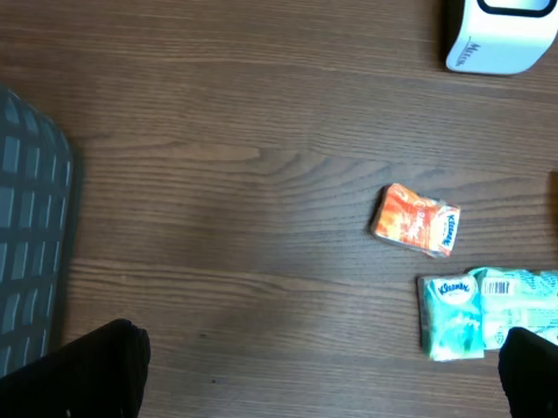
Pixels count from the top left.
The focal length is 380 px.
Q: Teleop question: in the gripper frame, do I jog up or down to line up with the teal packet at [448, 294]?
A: down
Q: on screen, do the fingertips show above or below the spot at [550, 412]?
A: Above
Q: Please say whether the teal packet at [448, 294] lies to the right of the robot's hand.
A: Yes
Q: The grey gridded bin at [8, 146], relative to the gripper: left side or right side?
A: left
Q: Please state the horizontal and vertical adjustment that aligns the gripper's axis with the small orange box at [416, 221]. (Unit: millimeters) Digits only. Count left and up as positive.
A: [-87, -90]
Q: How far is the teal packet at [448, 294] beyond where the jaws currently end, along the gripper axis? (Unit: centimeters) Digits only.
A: 20.6
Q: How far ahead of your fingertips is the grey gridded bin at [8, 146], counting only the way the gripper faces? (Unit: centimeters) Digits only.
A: 16.1
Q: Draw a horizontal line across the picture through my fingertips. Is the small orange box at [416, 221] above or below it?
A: Above
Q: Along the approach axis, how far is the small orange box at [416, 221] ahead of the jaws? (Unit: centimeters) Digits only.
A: 23.7
